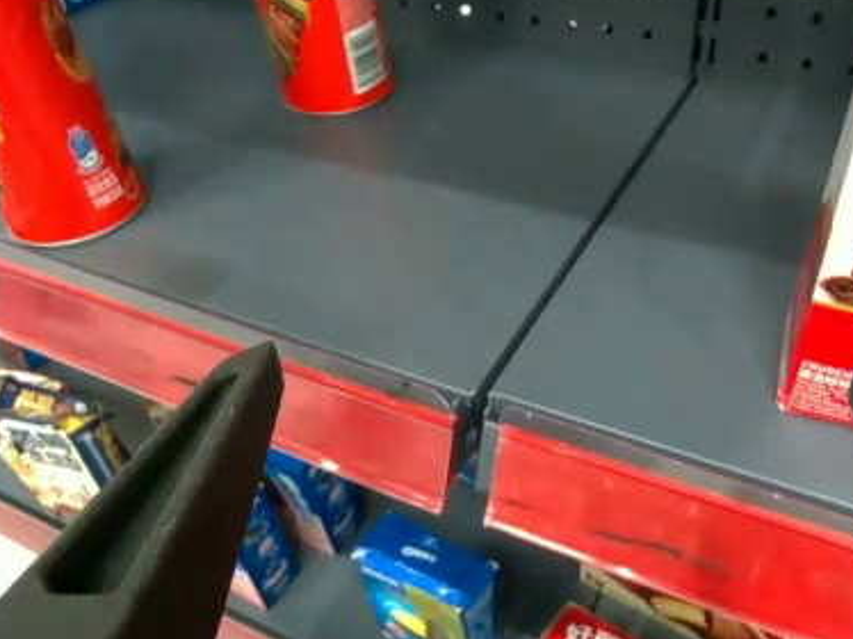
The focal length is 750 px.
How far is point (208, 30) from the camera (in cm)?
52.8
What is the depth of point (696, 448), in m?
0.264
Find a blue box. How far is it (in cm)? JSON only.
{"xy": [427, 580], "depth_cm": 54.6}
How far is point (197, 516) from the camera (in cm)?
8.9
